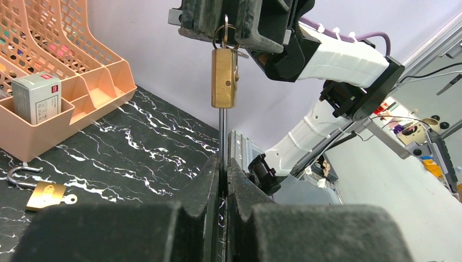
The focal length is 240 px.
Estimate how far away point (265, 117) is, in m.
0.84
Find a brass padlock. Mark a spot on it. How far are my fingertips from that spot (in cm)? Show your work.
Where the fingertips would meet: at (222, 161), depth: about 14.9 cm
Brass padlock: at (225, 76), depth: about 11.0 cm
Forward = object depth - fingertip depth = 11.0 - 14.9 = -3.9 cm
Right of the fingertips: about 0.2 cm
Down from the fingertips: about -4.4 cm
Straight-line distance = sqrt(forward^2 + right^2 + down^2) = sqrt((-3.9)^2 + 0.2^2 + (-4.4)^2) = 5.9 cm
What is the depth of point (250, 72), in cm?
74.1
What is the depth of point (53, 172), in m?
0.41
